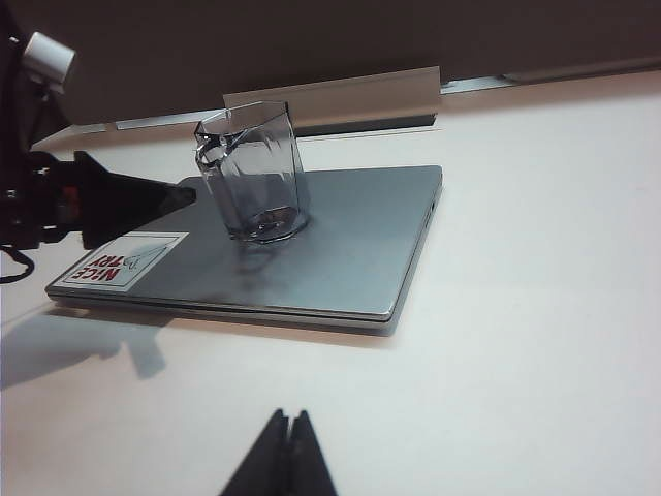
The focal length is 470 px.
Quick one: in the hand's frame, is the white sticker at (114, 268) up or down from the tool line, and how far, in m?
0.161m down.
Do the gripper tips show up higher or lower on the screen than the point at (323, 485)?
Higher.
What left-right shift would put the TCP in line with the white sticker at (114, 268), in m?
0.200m to the left.
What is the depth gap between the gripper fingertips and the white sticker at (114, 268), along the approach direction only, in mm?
Around 291mm.
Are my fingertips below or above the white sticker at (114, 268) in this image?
Below.
